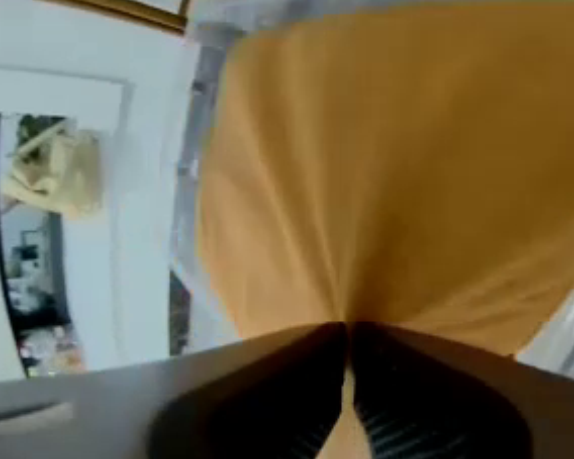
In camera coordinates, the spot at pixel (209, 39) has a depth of 0.454 meters.
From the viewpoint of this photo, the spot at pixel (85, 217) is 0.723 meters away.
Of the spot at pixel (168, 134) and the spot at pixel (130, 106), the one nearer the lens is the spot at pixel (168, 134).
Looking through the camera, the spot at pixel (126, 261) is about 0.936 meters away.
